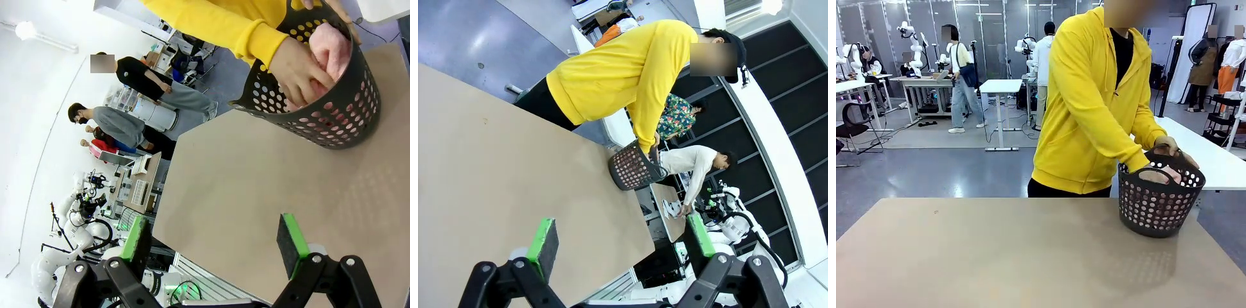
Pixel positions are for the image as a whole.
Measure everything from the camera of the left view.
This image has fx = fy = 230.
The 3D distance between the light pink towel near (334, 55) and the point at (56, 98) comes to 433.4 cm.
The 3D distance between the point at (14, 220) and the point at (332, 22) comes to 460.9 cm.
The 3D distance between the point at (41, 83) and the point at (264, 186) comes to 435.8 cm.
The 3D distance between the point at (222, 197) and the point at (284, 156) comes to 26.7 cm.
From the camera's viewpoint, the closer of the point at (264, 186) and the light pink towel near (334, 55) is the light pink towel near (334, 55).
